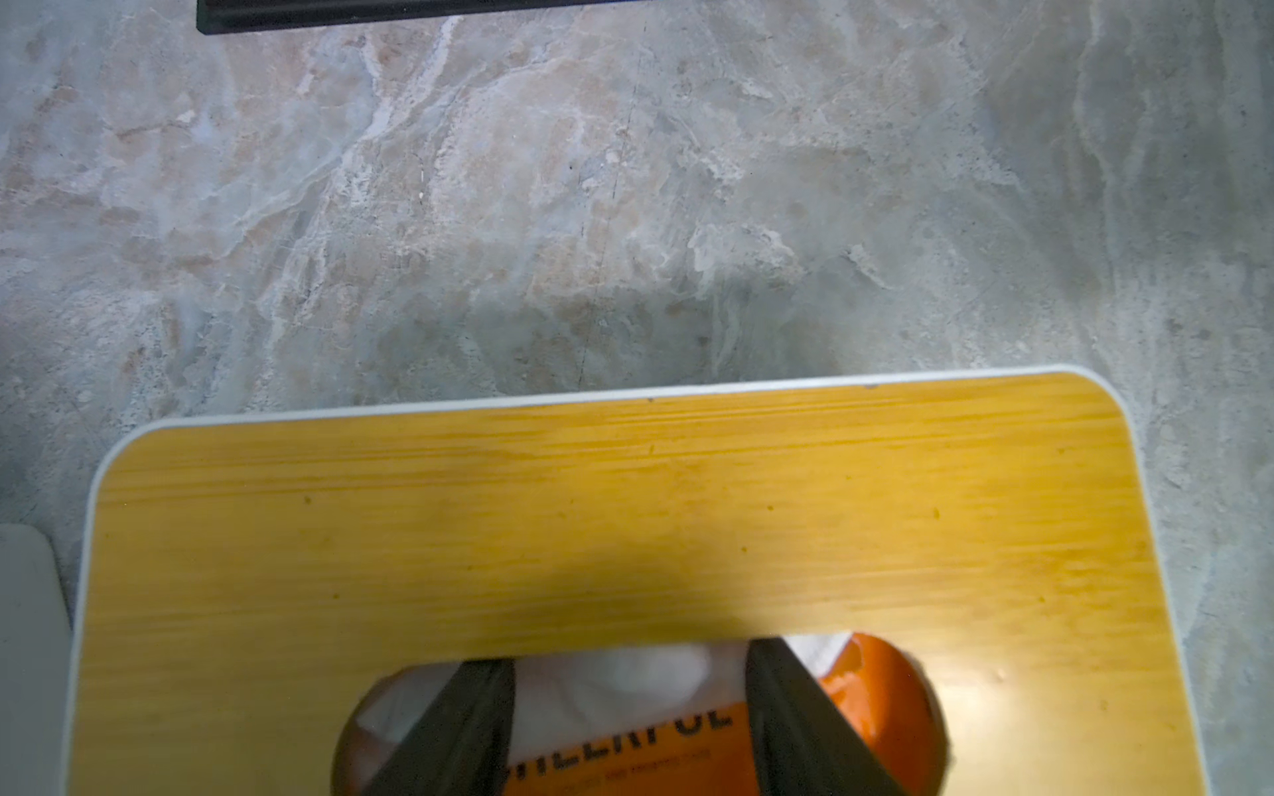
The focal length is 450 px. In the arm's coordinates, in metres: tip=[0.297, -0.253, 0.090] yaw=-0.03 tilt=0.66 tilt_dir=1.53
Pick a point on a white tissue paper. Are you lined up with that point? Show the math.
White tissue paper: at (622, 680)
Where the gripper would land if lowered straight down: (629, 658)
Error right in the picture ≈ -0.001 m
Error up in the picture ≈ -0.002 m
Picture right, in the arm's axes = (cos(yaw), sin(yaw)) = (cos(-0.03), sin(-0.03)) = (1.000, -0.030)
Picture up, in the arm's axes = (-sin(yaw), cos(yaw)) = (0.030, 1.000)
Move = error right × picture right + error up × picture up = -0.001 × (1.000, -0.030) + (-0.002) × (0.030, 1.000) = (-0.001, -0.002) m
Target = tip + move = (0.297, -0.253) + (-0.001, -0.002) = (0.296, -0.255) m
Length of the move = √((-0.001)² + (-0.002)²) = 0.002 m
Lined up (within 0.02 m)? 0.002 < 0.02, so yes
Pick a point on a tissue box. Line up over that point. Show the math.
Tissue box: at (622, 523)
Where the gripper would land if lowered straight down: (629, 658)
Error right in the picture ≈ -0.002 m
Error up in the picture ≈ 0.027 m
Picture right, in the arm's axes = (cos(yaw), sin(yaw)) = (cos(-0.03), sin(-0.03)) = (1.000, -0.030)
Picture up, in the arm's axes = (-sin(yaw), cos(yaw)) = (0.030, 1.000)
Move = error right × picture right + error up × picture up = -0.002 × (1.000, -0.030) + 0.027 × (0.030, 1.000) = (-0.001, 0.027) m
Target = tip + move = (0.297, -0.253) + (-0.001, 0.027) = (0.296, -0.226) m
Length of the move = √((-0.001)² + 0.027²) = 0.027 m
Lined up before moving (within 0.02 m)? 0.027 ≥ 0.02, so no
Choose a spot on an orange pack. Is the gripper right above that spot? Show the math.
Orange pack: at (876, 690)
Where the gripper would land if lowered straight down: (629, 658)
Error right in the picture ≈ 0.050 m
Error up in the picture ≈ -0.004 m
Picture right, in the arm's axes = (cos(yaw), sin(yaw)) = (cos(-0.03), sin(-0.03)) = (1.000, -0.030)
Picture up, in the arm's axes = (-sin(yaw), cos(yaw)) = (0.030, 1.000)
Move = error right × picture right + error up × picture up = 0.050 × (1.000, -0.030) + (-0.004) × (0.030, 1.000) = (0.050, -0.005) m
Target = tip + move = (0.297, -0.253) + (0.050, -0.005) = (0.347, -0.258) m
Length of the move = √(0.050² + (-0.005)²) = 0.050 m
Lined up (within 0.02 m)? 0.050 ≥ 0.02, so no
